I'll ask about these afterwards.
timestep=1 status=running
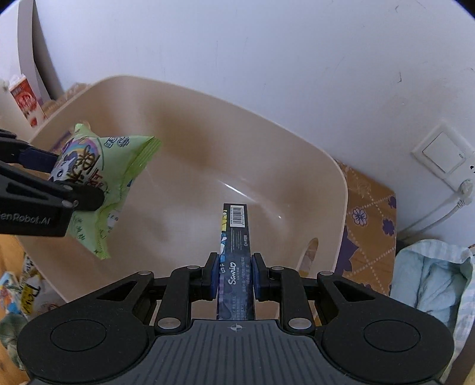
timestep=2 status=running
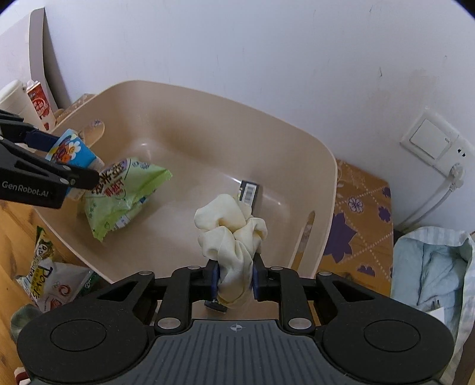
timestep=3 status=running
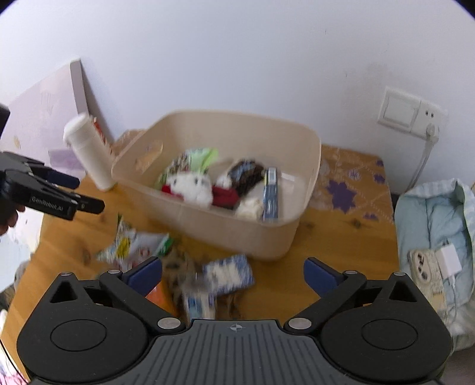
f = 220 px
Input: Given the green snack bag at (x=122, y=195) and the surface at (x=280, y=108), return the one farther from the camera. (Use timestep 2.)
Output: That would be the surface at (x=280, y=108).
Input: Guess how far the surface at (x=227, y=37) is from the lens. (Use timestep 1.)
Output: 21.0 cm.
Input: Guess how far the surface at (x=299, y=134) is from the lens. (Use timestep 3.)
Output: Looks like 32.2 cm.
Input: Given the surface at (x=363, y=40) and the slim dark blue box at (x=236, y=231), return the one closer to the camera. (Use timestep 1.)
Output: The slim dark blue box at (x=236, y=231) is the nearer one.
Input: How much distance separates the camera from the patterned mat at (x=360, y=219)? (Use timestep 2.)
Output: About 29.2 cm.
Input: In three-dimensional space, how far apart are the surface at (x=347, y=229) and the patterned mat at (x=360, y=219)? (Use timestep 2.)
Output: Approximately 3.1 cm.
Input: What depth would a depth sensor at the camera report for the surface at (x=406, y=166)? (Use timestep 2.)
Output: The depth is 29.8 cm.
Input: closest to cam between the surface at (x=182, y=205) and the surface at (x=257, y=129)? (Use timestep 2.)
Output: It looks like the surface at (x=257, y=129) is nearer.
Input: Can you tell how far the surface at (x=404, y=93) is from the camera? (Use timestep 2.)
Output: I'd estimate 20.8 cm.
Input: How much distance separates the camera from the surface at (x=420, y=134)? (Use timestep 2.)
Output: The camera is 23.8 cm from the surface at (x=420, y=134).
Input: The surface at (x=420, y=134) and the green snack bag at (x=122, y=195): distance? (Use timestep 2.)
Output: roughly 41.8 cm
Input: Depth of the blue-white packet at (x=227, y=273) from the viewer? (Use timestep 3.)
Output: Around 28.0 cm.
